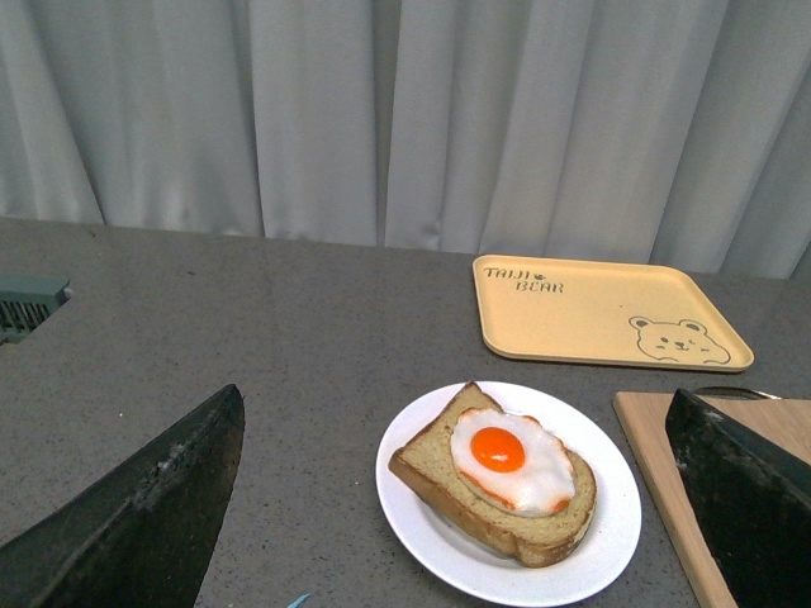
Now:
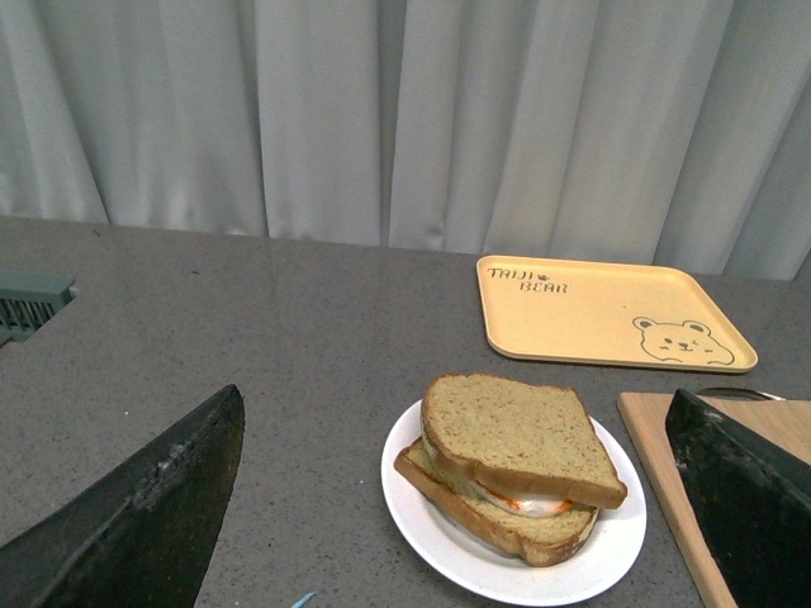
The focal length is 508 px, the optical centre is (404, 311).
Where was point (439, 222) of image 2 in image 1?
[435, 221]
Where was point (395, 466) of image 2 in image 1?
[390, 467]
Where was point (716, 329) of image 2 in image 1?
[712, 328]
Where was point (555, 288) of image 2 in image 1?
[551, 287]
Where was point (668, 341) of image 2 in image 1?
[664, 340]
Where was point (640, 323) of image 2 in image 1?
[636, 322]
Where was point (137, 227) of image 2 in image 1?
[133, 228]
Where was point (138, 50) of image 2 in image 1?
[132, 50]
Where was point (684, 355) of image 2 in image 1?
[680, 354]
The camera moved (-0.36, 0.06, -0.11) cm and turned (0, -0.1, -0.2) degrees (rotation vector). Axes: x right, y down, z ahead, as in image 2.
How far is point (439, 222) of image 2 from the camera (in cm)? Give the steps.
In image 1: (435, 221)
Lens distortion: small
Without the rotation = (435, 221) rotated by (0, 0.1, 0.2) degrees = (436, 221)
Shift in x = 436 - 439 = -3 px, too small to triangulate
Depth by eye ≈ 72.9 cm
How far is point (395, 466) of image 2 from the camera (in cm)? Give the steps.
In image 1: (390, 467)
Lens distortion: small
Without the rotation = (390, 467) rotated by (0, 0.1, 0.2) degrees = (390, 467)
Shift in x = 390 - 395 = -5 px, too small to triangulate
Depth by eye ≈ 38.1 cm
